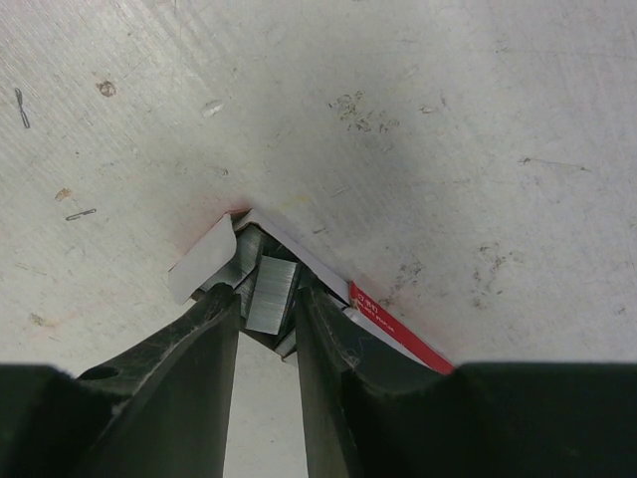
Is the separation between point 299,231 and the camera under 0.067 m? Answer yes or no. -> No.
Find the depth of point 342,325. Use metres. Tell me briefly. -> The distance between the lens and point 342,325 is 0.101 m.
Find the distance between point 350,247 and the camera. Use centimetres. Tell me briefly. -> Point 350,247 appears at a camera distance of 15.6 cm.
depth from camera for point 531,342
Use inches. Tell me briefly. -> Point 531,342 is at a depth of 7.1 in.
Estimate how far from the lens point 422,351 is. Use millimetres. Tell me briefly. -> Looking through the camera, point 422,351 is about 175 mm away.
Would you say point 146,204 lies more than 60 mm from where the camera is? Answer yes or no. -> Yes.
